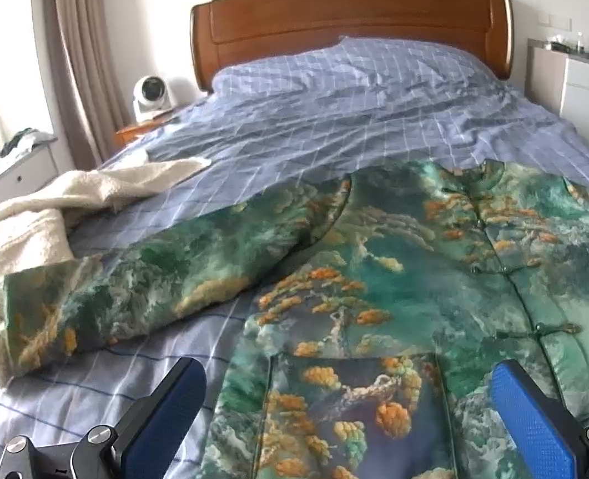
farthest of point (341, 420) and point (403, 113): Point (403, 113).
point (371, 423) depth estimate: 8 inches.
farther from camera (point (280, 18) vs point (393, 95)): Point (280, 18).
